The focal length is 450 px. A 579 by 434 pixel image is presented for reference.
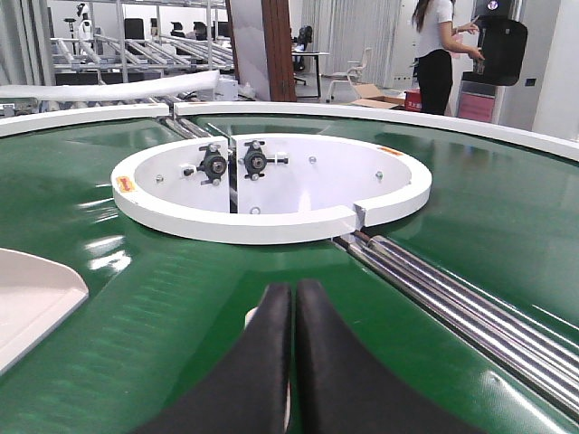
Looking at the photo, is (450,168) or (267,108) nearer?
(450,168)

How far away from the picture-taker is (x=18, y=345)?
1.479 feet

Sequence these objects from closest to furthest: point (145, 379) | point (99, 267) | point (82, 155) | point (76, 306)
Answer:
point (145, 379) < point (76, 306) < point (99, 267) < point (82, 155)

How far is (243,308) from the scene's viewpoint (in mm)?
524

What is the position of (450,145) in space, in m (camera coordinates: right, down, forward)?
(0.476, -0.167, 1.323)

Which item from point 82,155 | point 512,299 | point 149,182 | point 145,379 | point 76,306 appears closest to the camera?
point 145,379

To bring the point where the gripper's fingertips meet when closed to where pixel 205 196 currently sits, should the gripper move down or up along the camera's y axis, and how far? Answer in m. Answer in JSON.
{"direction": "up", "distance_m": 0.043}

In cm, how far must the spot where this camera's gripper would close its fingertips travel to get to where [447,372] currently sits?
37.6

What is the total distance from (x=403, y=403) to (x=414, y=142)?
133.1 cm

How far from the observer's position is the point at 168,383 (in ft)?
1.359

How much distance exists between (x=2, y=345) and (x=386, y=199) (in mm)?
569

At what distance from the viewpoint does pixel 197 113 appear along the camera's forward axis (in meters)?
1.596

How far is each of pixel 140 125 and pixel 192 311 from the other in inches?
41.08

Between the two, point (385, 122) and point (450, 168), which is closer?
point (450, 168)

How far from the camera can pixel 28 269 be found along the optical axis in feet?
1.760

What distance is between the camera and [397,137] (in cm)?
139.2

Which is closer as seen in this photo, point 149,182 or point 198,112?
point 149,182

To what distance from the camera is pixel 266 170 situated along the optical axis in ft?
3.905

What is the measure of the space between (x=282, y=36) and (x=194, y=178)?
117.3cm

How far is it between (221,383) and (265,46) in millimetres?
2091

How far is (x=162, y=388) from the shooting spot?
408mm

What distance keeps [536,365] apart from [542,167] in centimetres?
81.1

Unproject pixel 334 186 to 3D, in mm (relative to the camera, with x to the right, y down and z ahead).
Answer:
(118, -40, 1164)

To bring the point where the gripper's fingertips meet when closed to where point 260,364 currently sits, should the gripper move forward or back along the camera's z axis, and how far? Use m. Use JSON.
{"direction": "back", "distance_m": 0.037}

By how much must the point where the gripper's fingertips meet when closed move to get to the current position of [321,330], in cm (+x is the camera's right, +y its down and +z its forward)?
(0.7, -0.2, -2.2)

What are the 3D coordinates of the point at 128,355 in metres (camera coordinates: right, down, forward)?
(-0.160, 0.153, 0.447)

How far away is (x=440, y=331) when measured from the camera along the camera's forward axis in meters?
0.497
